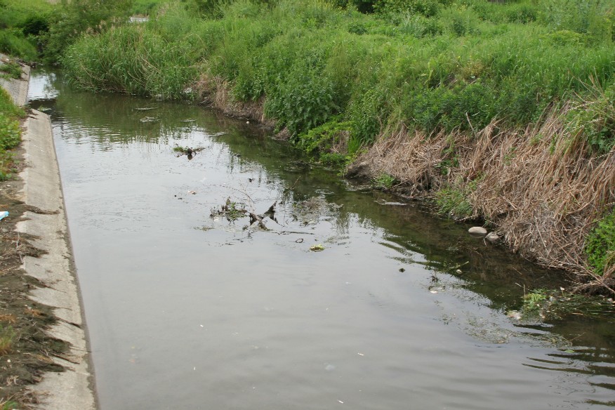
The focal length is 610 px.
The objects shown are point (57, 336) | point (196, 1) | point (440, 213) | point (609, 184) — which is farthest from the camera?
point (196, 1)

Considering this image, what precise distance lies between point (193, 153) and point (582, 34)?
9.01m

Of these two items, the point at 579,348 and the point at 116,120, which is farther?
the point at 116,120

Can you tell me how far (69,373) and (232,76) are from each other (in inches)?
571

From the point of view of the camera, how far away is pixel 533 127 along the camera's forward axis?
9.94 m

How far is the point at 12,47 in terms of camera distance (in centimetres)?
2877

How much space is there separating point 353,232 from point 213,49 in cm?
1392

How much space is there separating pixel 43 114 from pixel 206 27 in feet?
23.4

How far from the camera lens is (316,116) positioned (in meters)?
14.4

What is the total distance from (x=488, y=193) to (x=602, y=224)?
226 centimetres

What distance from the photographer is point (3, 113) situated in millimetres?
14898

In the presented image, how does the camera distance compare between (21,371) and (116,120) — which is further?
(116,120)

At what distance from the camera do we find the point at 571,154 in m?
8.80

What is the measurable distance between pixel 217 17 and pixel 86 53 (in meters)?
5.97

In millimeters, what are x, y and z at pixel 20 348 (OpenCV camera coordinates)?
(-2668, 1332, 5648)

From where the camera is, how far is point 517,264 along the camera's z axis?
864 cm

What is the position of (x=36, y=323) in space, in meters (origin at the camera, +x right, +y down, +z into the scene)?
(-2.75, 1.21, 6.18)

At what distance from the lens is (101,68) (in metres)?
22.9

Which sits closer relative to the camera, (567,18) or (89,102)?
(567,18)

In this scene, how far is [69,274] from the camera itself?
314 inches

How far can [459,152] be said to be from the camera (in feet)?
35.7

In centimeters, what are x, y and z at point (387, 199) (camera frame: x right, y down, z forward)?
(149, -10, 1140)

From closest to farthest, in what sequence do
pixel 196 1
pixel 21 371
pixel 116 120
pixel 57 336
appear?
pixel 21 371 < pixel 57 336 < pixel 116 120 < pixel 196 1
